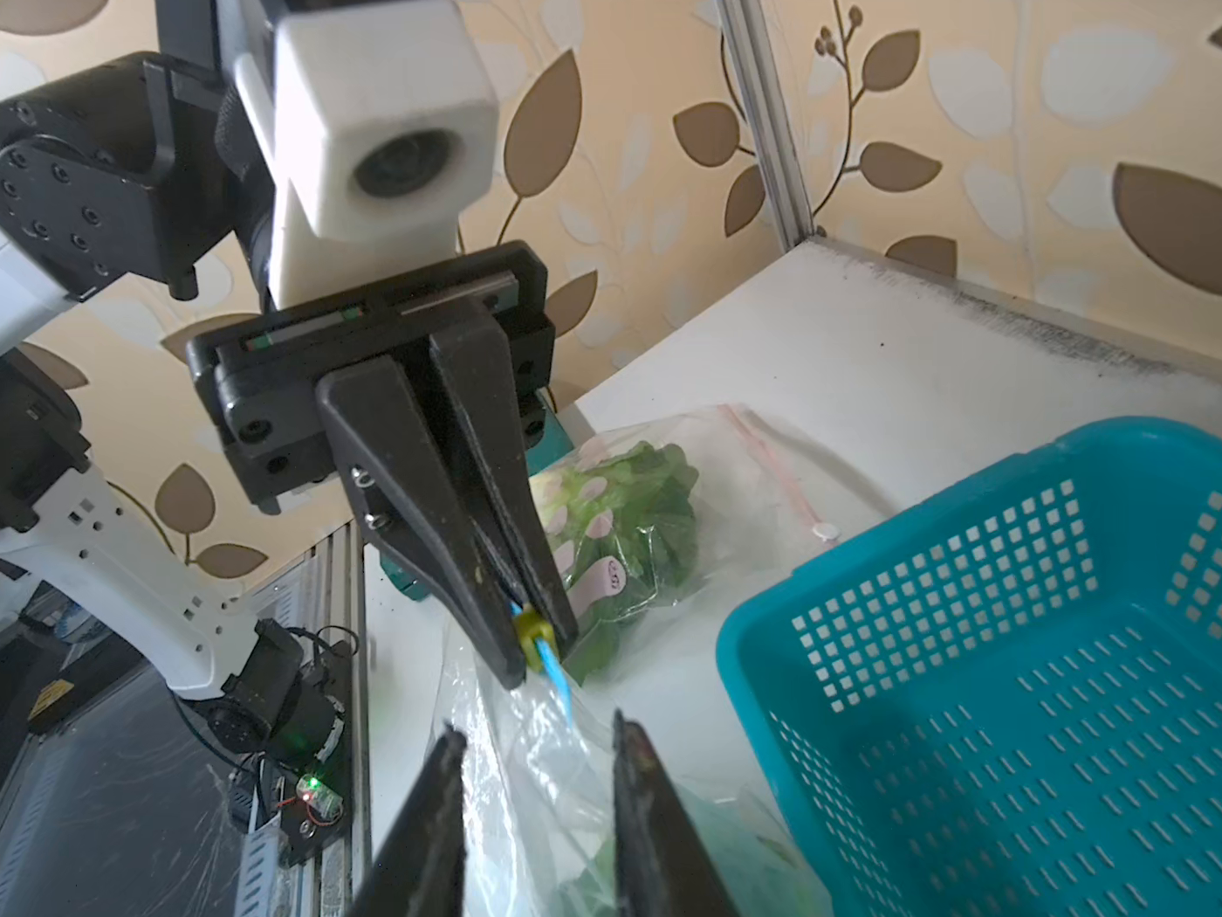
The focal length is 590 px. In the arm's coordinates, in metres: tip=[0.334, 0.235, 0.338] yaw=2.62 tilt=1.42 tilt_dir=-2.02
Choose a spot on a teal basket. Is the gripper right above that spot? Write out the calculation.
Teal basket: at (1040, 691)
Where the gripper would land: below the picture
Gap right in the picture ≈ 0.160 m
Gap up in the picture ≈ 0.144 m
Picture right, in the arm's axes = (cos(yaw), sin(yaw)) = (cos(2.62), sin(2.62)) = (-0.867, 0.498)
Picture up, in the arm's axes = (-sin(yaw), cos(yaw)) = (-0.498, -0.867)
Move = gap right · picture right + gap up · picture up = 0.160 · (-0.867, 0.498) + 0.144 · (-0.498, -0.867) = (-0.210, -0.045) m
Target = tip + move = (0.334, 0.235) + (-0.210, -0.045) = (0.124, 0.190) m
Distance to move = √((-0.210)² + (-0.045)²) = 0.215 m
Lined up (within 0.02 m)? 0.215 ≥ 0.02, so no
